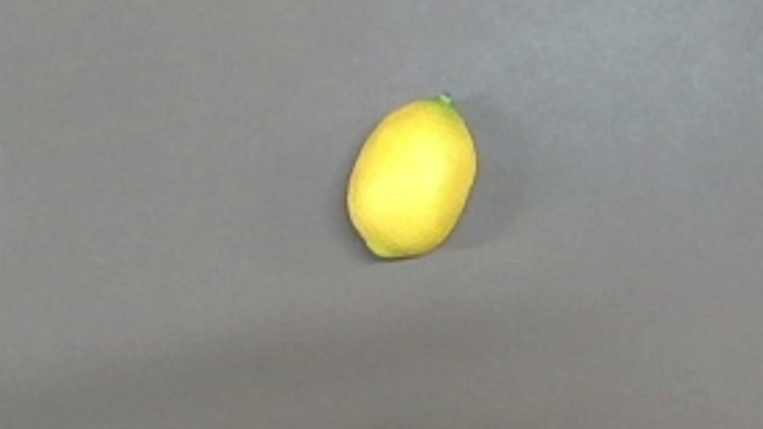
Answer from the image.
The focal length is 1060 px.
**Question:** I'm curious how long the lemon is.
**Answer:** around 8.8 centimetres

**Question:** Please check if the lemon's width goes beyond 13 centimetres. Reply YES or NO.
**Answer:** NO

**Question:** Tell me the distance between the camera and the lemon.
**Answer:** around 54.0 centimetres

